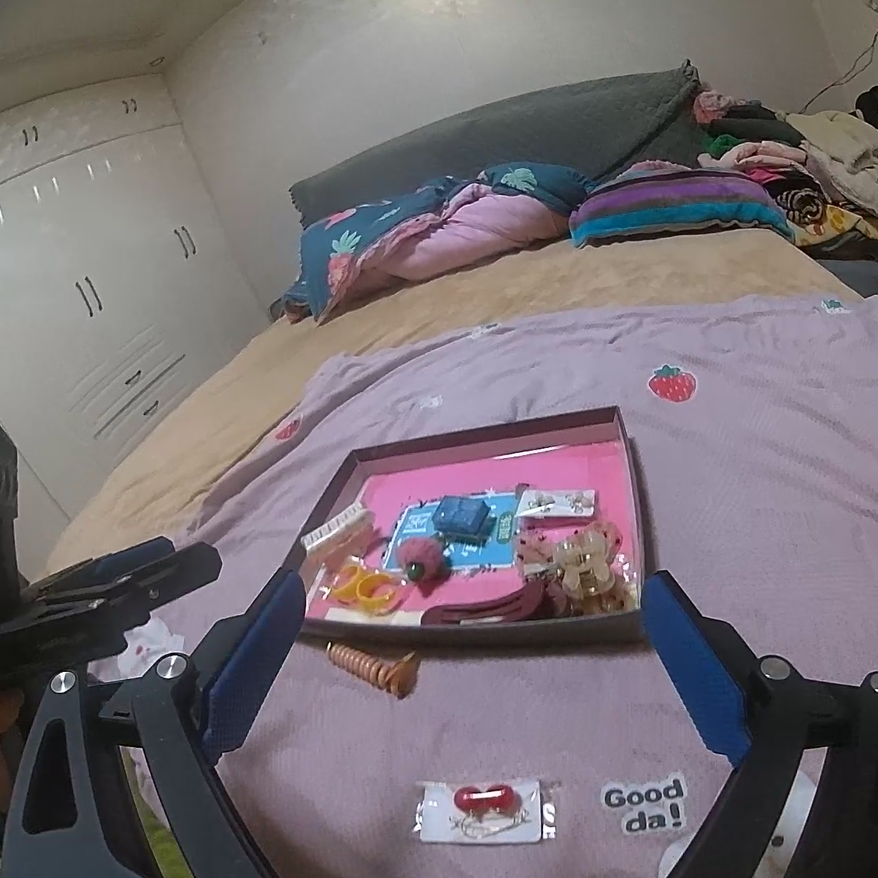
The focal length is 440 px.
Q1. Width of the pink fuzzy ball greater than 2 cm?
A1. yes

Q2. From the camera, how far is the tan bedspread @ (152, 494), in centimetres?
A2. 76.3 cm

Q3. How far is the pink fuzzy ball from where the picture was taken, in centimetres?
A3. 34.1 cm

